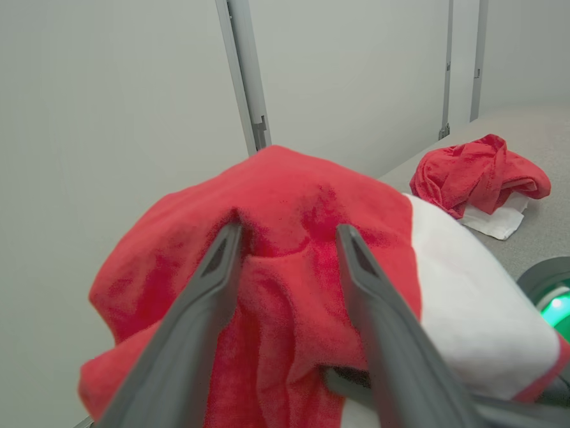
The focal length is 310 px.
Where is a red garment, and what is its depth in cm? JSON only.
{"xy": [473, 172], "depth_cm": 42.7}
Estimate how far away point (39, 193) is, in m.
0.46
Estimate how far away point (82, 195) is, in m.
0.51
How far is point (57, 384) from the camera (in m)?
0.54
